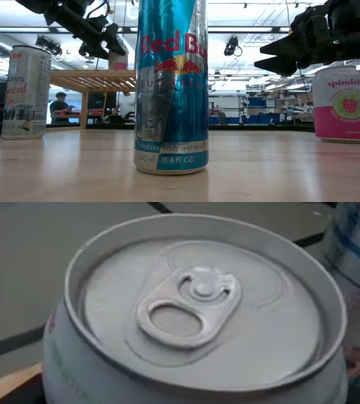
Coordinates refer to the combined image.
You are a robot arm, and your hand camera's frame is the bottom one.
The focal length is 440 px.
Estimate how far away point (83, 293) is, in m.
0.088
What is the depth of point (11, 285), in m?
1.864
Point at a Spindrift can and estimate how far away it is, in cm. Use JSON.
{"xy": [192, 388], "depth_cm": 7.0}
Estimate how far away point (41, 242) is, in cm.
214.5
